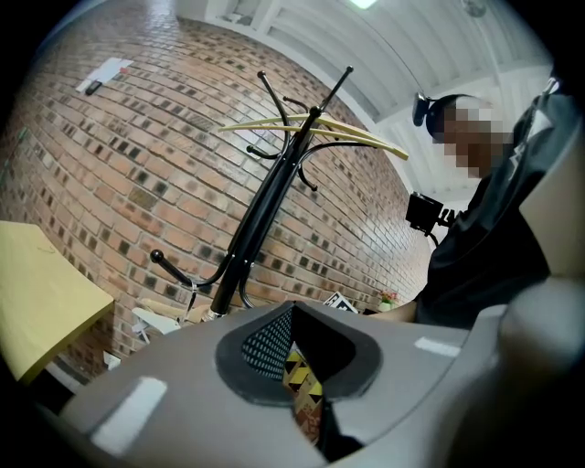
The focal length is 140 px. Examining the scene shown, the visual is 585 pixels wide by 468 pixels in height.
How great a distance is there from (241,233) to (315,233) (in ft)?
1.50

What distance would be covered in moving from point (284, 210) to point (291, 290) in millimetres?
350

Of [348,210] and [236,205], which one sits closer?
[236,205]

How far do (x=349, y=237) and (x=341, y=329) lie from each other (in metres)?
0.78

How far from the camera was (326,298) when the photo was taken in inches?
27.13

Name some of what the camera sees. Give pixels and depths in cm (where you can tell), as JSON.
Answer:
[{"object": "black coat rack", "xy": [265, 205], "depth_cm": 26.5}, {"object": "pale wooden hanger", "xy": [315, 131]}]

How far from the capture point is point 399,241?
1171mm

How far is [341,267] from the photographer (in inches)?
29.12

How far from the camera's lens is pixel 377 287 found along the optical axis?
0.95 metres

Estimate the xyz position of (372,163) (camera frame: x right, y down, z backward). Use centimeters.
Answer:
(64.5, -56.8, -94.4)

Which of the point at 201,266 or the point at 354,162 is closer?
the point at 201,266

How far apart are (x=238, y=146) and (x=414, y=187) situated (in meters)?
2.29

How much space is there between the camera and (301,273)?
2.013 feet

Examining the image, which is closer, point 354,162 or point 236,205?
point 236,205

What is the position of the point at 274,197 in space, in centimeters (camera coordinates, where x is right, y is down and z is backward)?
(-3.5, -7.3, -27.4)

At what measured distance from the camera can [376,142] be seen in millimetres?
188

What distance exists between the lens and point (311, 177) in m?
0.65

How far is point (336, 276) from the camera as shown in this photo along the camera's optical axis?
0.72 metres
